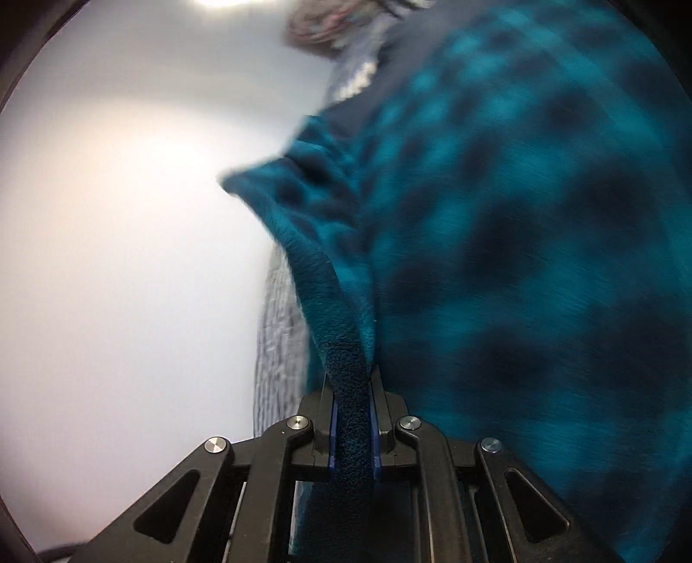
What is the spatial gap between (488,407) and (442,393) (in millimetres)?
25

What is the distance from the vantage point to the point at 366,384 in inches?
4.21

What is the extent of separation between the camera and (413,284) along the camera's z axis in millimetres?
146

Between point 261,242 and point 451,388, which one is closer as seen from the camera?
point 451,388

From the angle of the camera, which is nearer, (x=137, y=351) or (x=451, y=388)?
(x=451, y=388)

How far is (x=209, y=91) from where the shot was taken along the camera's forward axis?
0.55 m

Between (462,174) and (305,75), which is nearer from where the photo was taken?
(462,174)

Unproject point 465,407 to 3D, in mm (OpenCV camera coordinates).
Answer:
(56, 49, 108)

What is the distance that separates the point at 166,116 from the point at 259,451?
82.4cm

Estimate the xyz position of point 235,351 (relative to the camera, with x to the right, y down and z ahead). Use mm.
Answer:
(-233, 108, 541)

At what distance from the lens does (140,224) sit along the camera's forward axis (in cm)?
45.6

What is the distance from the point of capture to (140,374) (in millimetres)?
430

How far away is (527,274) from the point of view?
0.10 m

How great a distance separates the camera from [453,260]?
0.13 m

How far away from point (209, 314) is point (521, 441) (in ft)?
1.87

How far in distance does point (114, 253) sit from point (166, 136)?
333 mm

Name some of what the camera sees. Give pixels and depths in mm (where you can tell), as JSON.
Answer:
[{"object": "white wall", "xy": [108, 259]}, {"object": "fleece", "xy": [497, 259], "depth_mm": 109}]

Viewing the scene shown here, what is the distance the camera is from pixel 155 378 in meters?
0.45
